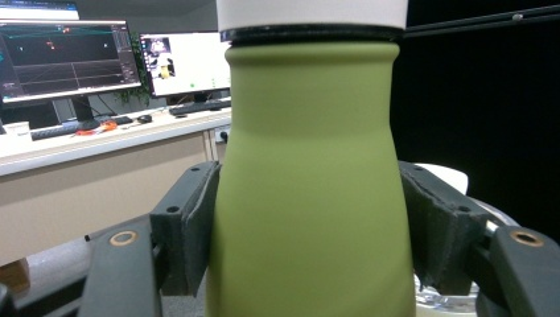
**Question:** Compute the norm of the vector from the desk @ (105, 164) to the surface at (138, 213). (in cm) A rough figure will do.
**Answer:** 30 cm

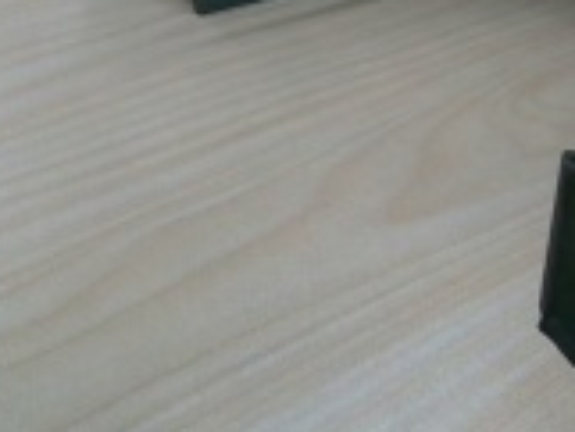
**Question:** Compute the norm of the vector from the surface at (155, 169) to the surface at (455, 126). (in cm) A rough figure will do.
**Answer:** 10 cm

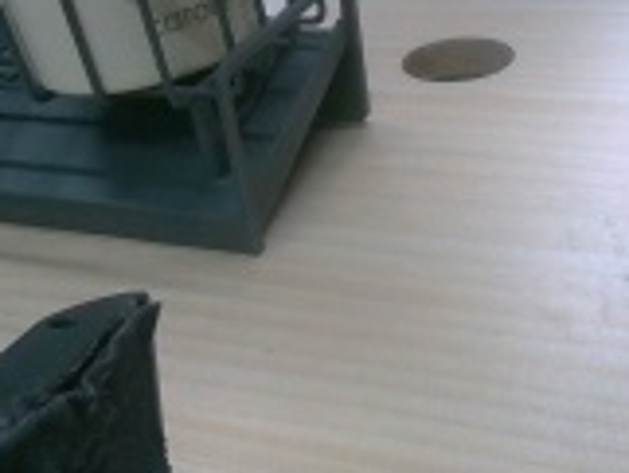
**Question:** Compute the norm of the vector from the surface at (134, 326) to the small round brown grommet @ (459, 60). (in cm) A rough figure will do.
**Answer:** 31 cm

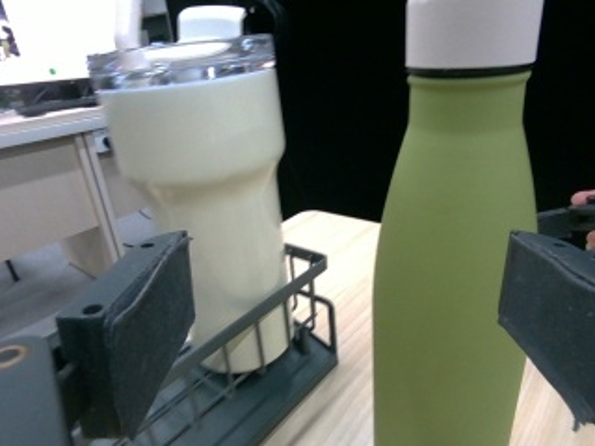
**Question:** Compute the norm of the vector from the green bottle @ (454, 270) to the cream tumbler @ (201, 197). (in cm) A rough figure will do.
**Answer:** 14 cm

